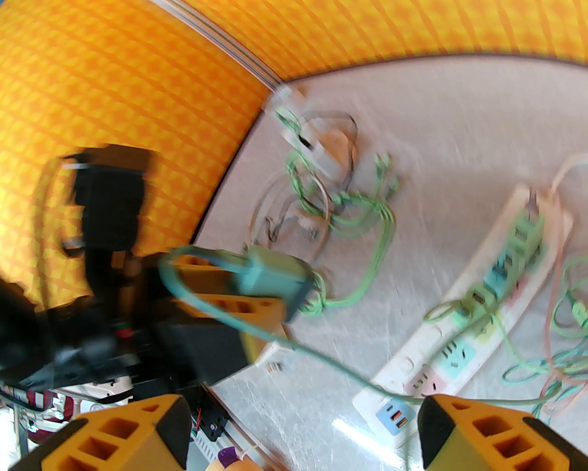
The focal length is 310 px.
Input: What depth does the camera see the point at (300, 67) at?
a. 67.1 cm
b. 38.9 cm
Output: a
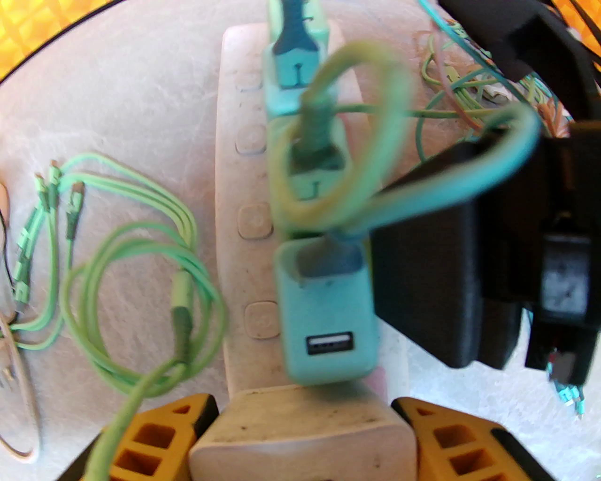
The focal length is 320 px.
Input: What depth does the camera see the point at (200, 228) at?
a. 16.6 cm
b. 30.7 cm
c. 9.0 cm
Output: a
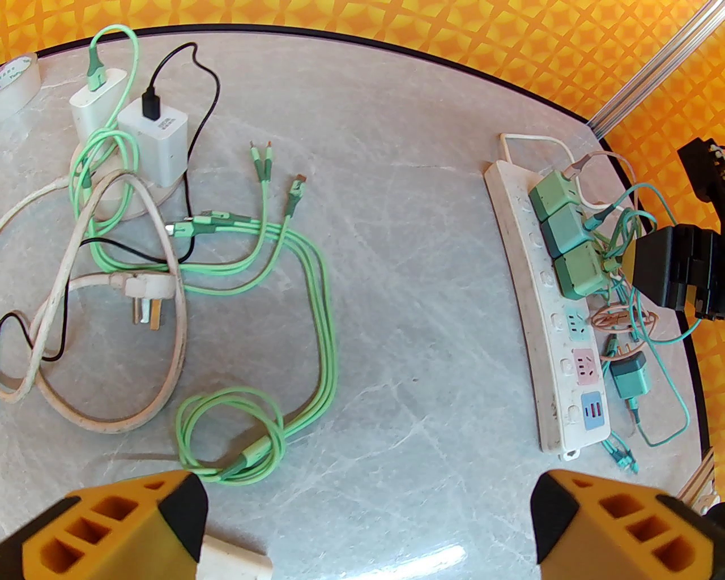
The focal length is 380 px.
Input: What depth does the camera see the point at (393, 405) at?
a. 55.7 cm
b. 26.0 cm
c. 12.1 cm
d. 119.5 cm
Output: b
